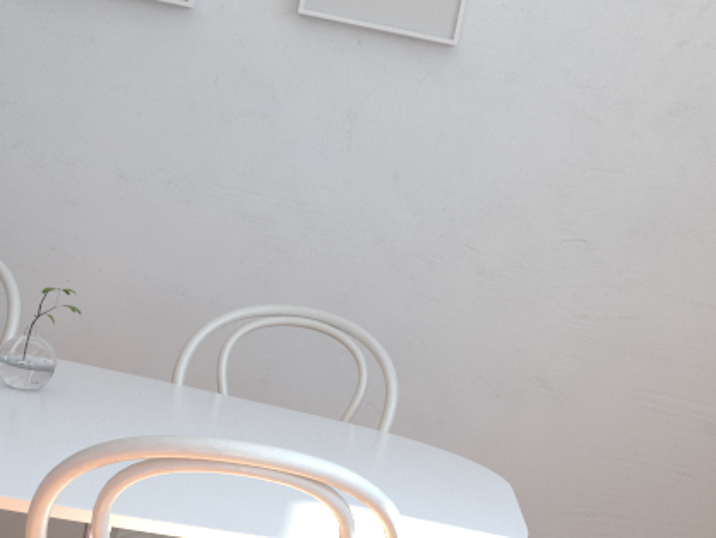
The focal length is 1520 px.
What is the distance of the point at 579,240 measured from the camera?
3.01 meters

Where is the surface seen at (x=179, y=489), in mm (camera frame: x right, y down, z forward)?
(-217, 267, 1834)

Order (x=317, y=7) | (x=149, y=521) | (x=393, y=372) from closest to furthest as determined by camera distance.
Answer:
(x=149, y=521) → (x=393, y=372) → (x=317, y=7)

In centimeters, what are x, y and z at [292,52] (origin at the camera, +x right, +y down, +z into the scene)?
(-13, -42, 299)

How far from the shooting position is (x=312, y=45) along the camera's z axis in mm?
2992

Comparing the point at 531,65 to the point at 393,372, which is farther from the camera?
the point at 531,65

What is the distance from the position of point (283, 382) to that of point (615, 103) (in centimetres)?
86

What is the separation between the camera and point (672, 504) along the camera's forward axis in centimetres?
305

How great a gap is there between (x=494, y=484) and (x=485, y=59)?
3.46 feet

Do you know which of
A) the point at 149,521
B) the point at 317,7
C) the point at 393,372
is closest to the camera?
the point at 149,521

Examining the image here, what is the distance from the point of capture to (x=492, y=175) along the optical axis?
9.86 feet

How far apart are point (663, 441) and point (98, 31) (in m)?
1.38

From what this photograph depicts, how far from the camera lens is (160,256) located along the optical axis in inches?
119

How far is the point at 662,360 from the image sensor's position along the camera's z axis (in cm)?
303

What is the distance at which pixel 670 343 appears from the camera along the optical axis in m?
3.02

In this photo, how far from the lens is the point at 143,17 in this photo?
2994 millimetres

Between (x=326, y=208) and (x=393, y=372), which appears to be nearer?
(x=393, y=372)

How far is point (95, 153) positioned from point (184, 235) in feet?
0.77

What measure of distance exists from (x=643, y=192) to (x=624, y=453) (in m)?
0.53

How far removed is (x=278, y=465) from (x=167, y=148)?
163 centimetres

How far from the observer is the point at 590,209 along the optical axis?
301 centimetres

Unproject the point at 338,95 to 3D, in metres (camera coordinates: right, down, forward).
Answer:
(-0.04, -0.34, 3.00)
